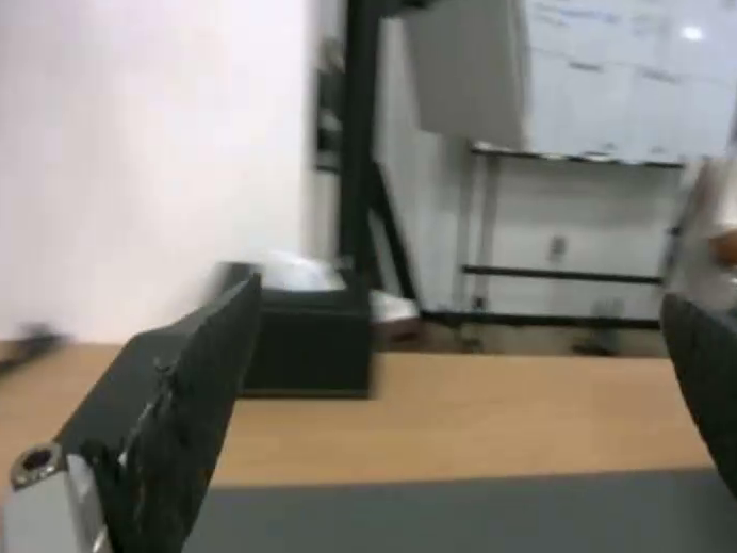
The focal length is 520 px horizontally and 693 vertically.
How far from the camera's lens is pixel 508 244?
3.178 m

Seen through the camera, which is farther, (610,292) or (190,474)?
(610,292)

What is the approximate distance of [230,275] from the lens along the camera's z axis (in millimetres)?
680

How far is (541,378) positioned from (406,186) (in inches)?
93.54

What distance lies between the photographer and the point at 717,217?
1.925 m

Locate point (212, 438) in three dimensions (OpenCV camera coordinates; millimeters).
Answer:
(-31, 24, 105)

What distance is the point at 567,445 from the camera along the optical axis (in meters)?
0.583

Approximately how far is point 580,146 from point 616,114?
0.831 feet

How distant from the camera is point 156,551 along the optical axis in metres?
0.085

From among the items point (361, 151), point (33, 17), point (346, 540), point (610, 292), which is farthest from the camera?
point (610, 292)

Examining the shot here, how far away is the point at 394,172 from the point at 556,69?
39.07 inches

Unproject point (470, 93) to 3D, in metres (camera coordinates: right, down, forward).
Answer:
(0.359, -0.480, 1.798)

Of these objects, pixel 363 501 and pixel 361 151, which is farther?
pixel 361 151

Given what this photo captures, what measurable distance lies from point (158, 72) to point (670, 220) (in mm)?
3404

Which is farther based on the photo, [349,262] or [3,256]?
[349,262]

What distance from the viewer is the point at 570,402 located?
26.44 inches

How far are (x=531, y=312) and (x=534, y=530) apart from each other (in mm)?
2968

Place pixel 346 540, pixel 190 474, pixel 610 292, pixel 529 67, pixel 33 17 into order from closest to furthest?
pixel 190 474, pixel 346 540, pixel 33 17, pixel 529 67, pixel 610 292

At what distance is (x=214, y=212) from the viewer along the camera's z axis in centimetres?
69.9

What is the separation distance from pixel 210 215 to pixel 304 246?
0.124 meters

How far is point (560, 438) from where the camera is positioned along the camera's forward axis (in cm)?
59.5

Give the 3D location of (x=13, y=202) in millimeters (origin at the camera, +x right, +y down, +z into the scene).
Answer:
(-432, -66, 675)

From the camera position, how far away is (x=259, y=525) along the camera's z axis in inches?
17.91
